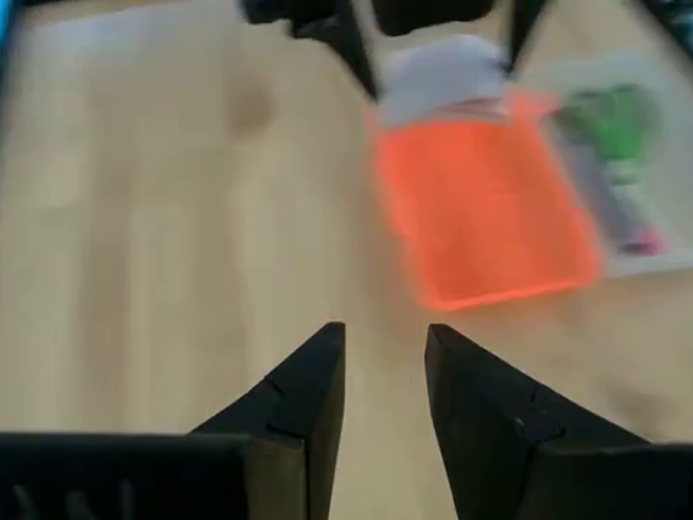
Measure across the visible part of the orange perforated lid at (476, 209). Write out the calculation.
Actual size ≈ 15.3 cm
Opposite edges: (399, 232), (567, 183)
Size in pixels = √((567 - 399)² + (232 - 183)²) = 175 px
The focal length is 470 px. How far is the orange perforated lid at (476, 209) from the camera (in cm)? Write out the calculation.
Depth = focal length × actual size / size in pixels = 470 × 15.3 / 175 = 41.1 cm
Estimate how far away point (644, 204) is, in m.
0.392
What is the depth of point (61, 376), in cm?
35.9
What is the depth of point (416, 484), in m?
0.307
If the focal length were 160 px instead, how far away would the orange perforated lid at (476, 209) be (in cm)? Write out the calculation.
Depth = focal length × actual size / size in pixels = 160 × 15.3 / 175 = 14.0 cm
